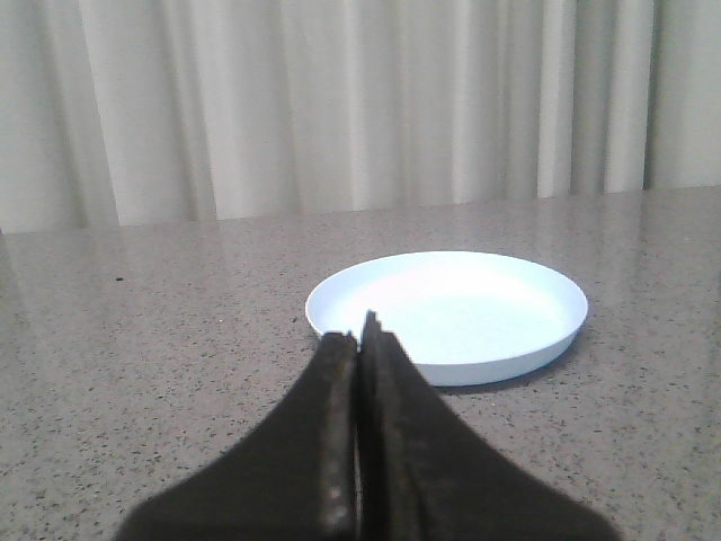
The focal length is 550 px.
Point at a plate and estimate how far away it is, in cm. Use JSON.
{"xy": [451, 310], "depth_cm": 40.5}
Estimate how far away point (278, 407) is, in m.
0.083
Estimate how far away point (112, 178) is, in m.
0.707
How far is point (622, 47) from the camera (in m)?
0.661
